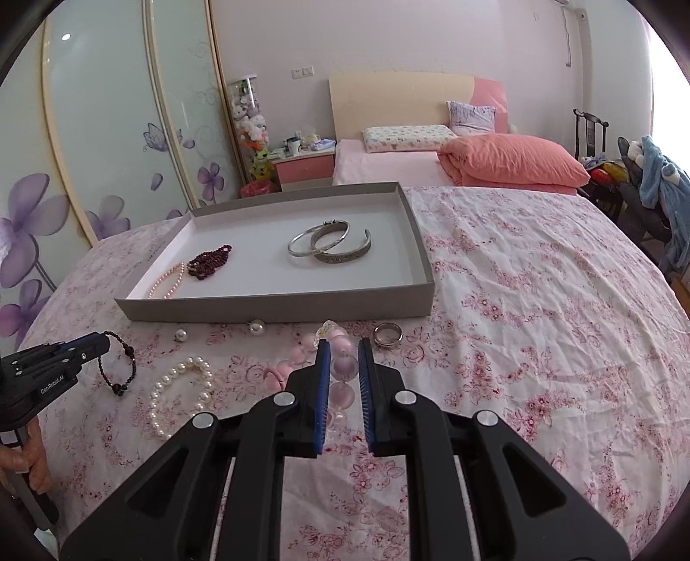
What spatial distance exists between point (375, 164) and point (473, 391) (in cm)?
145.4

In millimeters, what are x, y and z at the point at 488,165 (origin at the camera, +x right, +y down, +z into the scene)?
(585, -462, 893)

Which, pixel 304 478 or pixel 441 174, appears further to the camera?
pixel 441 174

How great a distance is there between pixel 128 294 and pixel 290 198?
0.819ft

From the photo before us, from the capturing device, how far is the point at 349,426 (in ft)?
0.469

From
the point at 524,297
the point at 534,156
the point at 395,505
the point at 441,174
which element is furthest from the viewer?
the point at 441,174

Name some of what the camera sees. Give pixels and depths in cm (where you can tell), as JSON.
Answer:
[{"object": "grey tray", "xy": [276, 308], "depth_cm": 19.7}, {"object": "pink bead bracelet", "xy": [342, 366]}, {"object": "dark bead bracelet", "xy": [119, 366]}, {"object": "white pearl bracelet", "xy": [180, 395]}, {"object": "silver ring", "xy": [389, 335]}]

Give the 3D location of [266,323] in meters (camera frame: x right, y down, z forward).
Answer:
(-0.065, 0.036, 0.215)

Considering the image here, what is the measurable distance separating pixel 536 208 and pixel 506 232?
123 mm

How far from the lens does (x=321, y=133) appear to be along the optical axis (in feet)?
6.423

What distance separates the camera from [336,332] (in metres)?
0.138

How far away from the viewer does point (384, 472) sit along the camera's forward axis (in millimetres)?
118

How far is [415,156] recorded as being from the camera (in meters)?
1.447

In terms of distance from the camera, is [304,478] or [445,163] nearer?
[304,478]

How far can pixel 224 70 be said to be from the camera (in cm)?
153.4

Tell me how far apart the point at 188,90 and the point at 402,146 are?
1517 millimetres

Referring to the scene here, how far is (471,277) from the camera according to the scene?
22.6 cm

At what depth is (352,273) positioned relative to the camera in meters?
0.249
